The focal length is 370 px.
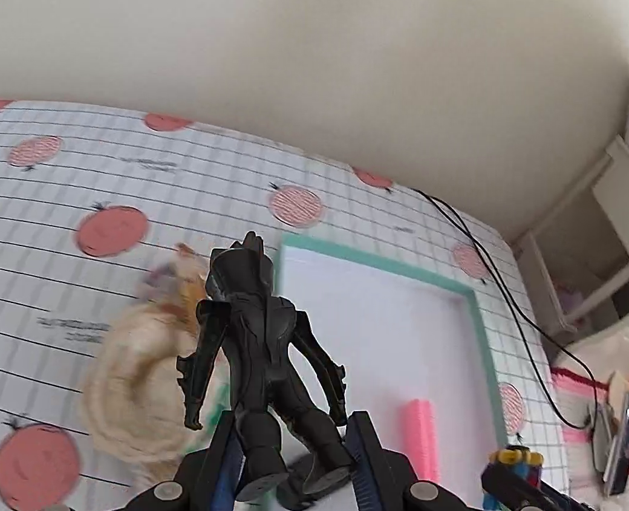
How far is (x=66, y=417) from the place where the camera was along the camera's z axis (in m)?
0.191

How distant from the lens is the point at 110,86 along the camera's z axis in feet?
1.498

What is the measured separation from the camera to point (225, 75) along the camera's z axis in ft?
1.521

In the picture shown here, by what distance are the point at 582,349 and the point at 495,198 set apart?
0.938 feet

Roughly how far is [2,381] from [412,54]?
55.2cm

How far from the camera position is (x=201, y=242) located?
332 mm

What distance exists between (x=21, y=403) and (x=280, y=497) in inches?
7.54

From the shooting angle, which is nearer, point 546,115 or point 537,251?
point 546,115

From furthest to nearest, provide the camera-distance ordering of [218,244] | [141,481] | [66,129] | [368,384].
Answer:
[66,129] → [218,244] → [368,384] → [141,481]

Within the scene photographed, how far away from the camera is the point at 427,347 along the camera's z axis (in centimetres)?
35.4

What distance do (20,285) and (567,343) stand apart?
0.697m

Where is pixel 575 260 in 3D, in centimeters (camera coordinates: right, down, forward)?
(52.1, -1.6, 61.4)

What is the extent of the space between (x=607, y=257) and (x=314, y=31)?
0.671 meters

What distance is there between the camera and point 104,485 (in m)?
0.174

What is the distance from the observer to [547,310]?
1.809 ft

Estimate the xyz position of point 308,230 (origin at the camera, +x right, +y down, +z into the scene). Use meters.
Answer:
(-0.006, -0.026, 0.396)

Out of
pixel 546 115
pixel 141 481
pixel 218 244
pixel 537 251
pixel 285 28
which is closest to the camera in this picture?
pixel 141 481

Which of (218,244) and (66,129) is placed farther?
(66,129)

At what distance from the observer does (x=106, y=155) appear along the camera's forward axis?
36.1 cm

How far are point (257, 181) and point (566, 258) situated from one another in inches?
23.44

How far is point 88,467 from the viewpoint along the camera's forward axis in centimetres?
17.7

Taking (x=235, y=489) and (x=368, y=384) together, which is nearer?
(x=235, y=489)

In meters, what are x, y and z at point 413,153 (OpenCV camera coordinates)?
(0.149, -0.157, 0.536)
